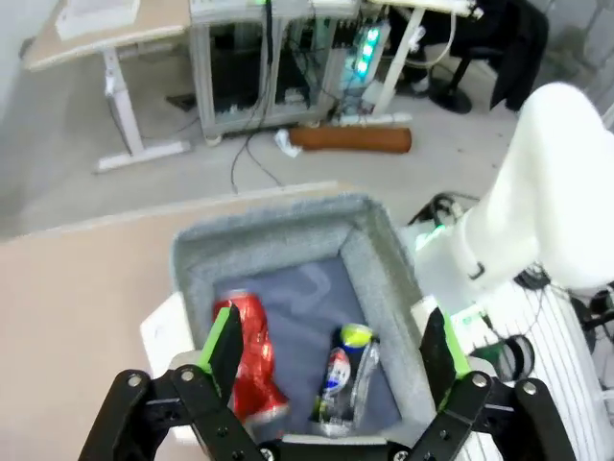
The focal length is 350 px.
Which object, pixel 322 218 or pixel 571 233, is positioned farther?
pixel 322 218

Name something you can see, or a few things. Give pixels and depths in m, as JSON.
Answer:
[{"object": "red can", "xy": [251, 360], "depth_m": 0.312}, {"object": "printed can", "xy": [343, 384], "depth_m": 0.315}]

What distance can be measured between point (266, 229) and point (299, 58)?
5.121ft

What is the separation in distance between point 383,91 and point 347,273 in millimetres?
1448

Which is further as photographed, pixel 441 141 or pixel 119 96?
pixel 441 141

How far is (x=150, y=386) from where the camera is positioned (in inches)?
3.54

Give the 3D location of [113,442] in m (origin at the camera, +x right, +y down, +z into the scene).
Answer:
(-0.049, 0.052, 0.067)

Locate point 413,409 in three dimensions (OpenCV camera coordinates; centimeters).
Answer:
(11.5, 18.8, 33.3)

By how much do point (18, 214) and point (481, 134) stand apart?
256.2 centimetres

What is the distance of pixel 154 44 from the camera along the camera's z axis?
73.94 inches

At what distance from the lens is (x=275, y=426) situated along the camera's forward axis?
32.3cm

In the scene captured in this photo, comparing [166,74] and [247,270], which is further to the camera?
[166,74]

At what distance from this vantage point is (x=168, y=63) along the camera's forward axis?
184.6 centimetres

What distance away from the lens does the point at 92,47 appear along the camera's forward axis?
840 mm

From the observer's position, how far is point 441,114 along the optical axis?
73.93 inches

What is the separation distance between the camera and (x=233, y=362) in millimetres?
125

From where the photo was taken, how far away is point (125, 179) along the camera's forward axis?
1.430 metres

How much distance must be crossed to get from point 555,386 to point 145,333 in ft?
2.425
